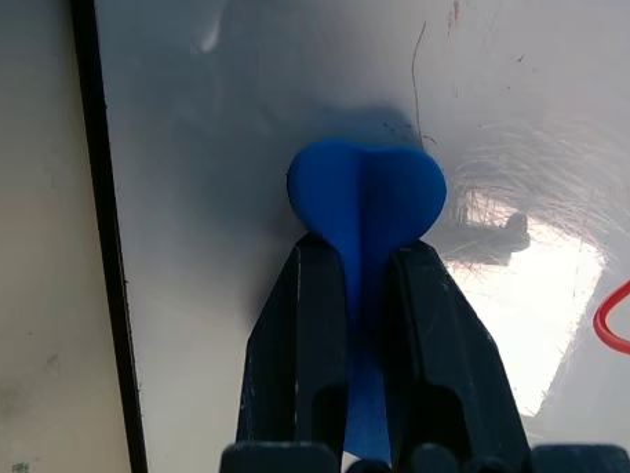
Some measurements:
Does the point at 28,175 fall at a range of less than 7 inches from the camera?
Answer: yes
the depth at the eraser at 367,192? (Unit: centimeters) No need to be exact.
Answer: The depth is 11 centimeters.
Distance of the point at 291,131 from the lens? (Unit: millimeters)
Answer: Approximately 125 millimeters.
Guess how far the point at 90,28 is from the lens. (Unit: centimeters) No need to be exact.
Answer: Somewhere near 12 centimeters.
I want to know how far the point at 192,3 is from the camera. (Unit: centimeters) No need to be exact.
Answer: Approximately 11 centimeters.
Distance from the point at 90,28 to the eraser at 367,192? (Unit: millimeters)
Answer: I get 71 millimeters.
